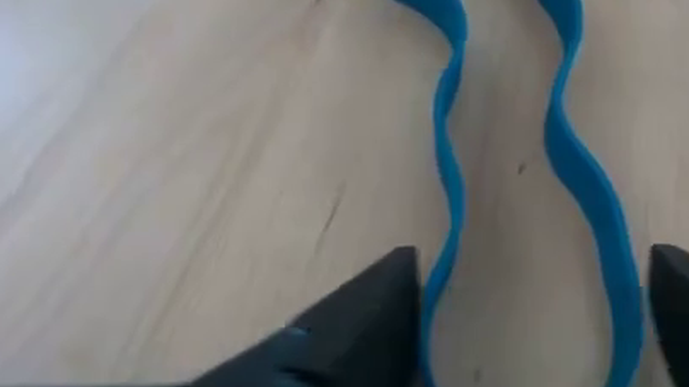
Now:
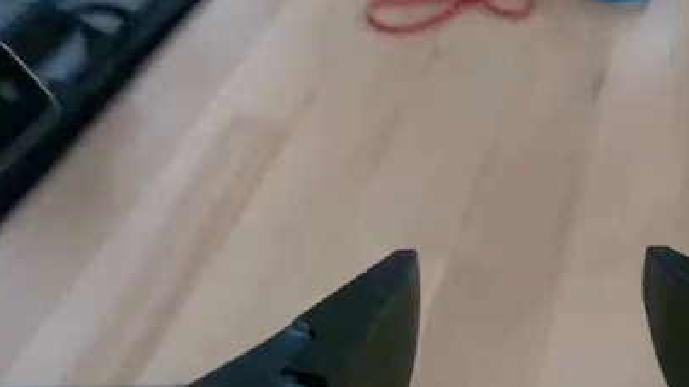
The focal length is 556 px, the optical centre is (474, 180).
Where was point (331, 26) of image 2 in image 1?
out of view
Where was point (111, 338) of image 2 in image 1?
out of view
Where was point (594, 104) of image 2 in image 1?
[311, 6]
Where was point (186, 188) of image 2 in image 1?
out of view
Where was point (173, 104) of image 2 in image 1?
out of view
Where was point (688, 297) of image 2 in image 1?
on the gripper
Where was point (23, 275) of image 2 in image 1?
out of view
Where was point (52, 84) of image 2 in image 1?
out of view
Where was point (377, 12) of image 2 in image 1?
out of view
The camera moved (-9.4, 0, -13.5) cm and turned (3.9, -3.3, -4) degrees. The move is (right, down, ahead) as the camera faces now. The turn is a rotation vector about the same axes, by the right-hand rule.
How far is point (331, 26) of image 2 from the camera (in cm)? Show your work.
Match in image 1: out of view, so can't triangulate
Depth ≈ 31.3 cm
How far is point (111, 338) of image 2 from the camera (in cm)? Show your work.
Match in image 1: out of view, so can't triangulate
Depth ≈ 20.9 cm
